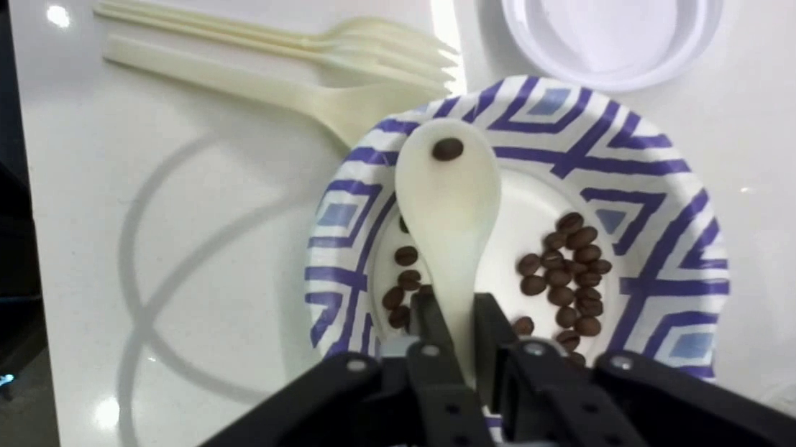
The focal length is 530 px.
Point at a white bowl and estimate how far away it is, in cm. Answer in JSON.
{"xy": [615, 45], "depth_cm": 22.4}
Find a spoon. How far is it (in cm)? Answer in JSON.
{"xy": [449, 185], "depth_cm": 16.8}
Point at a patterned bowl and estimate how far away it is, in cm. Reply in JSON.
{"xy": [589, 162], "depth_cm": 20.2}
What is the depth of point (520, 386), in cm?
12.2
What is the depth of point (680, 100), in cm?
22.7
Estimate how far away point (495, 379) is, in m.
0.139
